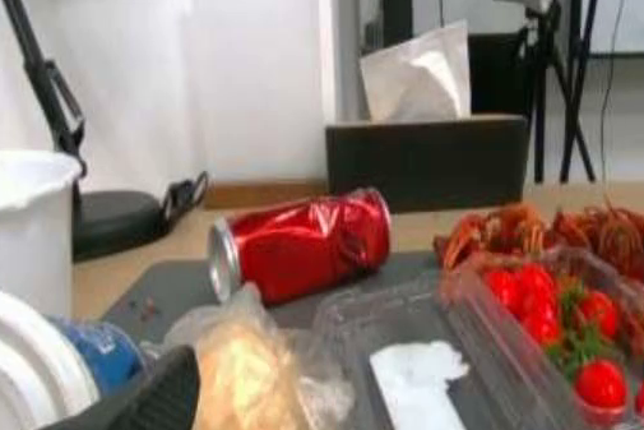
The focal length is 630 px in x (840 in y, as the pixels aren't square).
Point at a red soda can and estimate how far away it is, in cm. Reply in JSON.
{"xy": [296, 249], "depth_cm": 48.5}
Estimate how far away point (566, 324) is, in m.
0.390
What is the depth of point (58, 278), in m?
0.437
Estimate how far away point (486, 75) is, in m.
2.460
